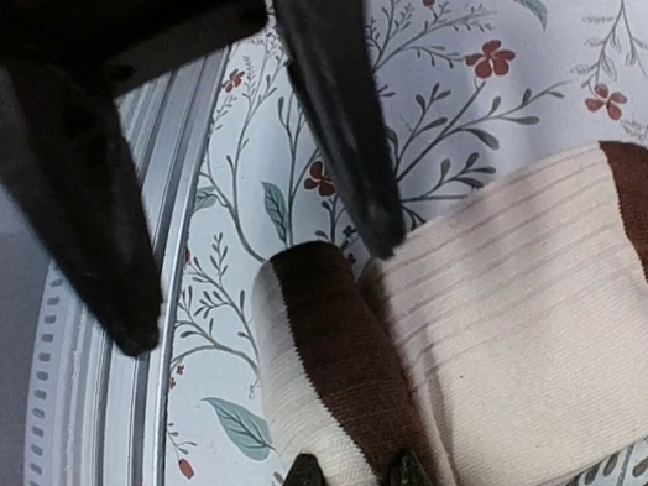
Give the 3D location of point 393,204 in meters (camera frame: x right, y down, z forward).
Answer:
(0.012, -0.006, 0.070)

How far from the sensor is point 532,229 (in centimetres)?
10.5

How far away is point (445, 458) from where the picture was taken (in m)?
0.089

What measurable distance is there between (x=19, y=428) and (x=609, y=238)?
309 mm

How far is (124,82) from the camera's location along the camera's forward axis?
0.339 feet

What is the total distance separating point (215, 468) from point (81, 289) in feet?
0.323

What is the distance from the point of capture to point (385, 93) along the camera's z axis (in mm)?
155

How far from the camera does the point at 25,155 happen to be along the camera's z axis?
0.056 metres

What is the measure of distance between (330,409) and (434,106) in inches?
4.33

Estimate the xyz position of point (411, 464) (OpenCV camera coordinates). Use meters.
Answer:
(0.017, 0.046, 0.077)

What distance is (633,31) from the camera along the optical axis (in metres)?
0.115

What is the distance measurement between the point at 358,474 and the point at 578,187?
9.4 cm

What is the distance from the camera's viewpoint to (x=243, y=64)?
8.22 inches

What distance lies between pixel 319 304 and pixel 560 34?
0.134 m

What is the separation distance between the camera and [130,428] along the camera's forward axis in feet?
0.512

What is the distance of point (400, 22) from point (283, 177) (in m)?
0.087

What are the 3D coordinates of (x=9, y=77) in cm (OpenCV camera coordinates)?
(-5.1, -2.7, 5.2)

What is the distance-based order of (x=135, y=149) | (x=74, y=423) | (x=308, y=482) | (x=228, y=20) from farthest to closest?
(x=135, y=149), (x=74, y=423), (x=228, y=20), (x=308, y=482)

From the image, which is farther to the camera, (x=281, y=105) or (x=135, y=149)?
(x=135, y=149)

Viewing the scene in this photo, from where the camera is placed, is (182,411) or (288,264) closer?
(288,264)

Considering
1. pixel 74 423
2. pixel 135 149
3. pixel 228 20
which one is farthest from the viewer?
pixel 135 149

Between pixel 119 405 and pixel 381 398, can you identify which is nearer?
pixel 381 398

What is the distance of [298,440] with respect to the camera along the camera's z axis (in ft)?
0.279
